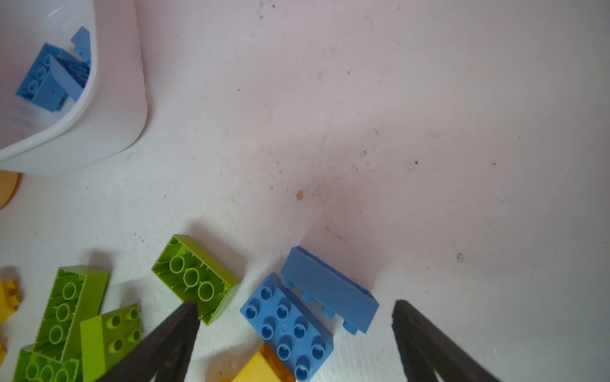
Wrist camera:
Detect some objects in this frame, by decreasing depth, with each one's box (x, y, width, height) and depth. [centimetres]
blue toy brick: [16, 43, 65, 69], 22.5 cm
blue toy brick: [71, 27, 20, 39], 21.5 cm
blue toy brick: [51, 57, 38, 44], 21.0 cm
green toy brick: [34, 265, 75, 98], 18.1 cm
green toy brick: [152, 235, 89, 90], 17.0 cm
green toy brick: [80, 304, 61, 78], 15.9 cm
blue toy brick: [240, 273, 93, 108], 14.3 cm
blue toy brick: [280, 246, 99, 89], 13.8 cm

